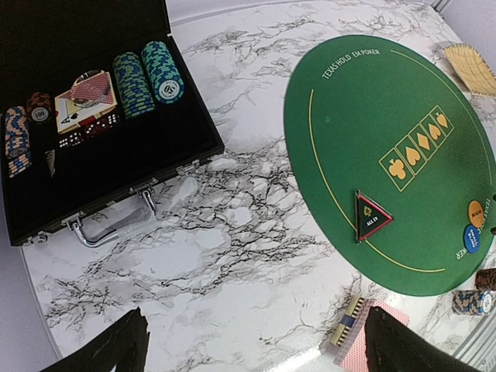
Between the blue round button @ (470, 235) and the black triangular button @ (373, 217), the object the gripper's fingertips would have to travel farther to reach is the blue round button.
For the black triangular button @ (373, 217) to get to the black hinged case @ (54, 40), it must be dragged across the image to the left.
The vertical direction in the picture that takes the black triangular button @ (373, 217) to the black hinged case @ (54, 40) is up.
